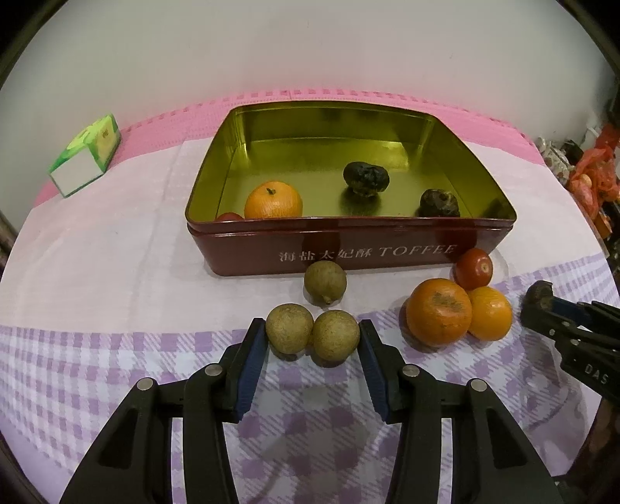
Query: Can you estimate how far the orange located at 273,201 is from the toffee tin located at 349,252?
Result: 0.058 m.
Query: I want to know how far the surface at 245,135 is from the camera.
Result: 0.236 m.
Query: nearer the camera? the surface at 367,203 or the orange located at 273,201
Result: The orange located at 273,201.
Query: Work out whether the surface at 219,325 or the surface at 373,332 is the more distant one.
Result: The surface at 219,325.
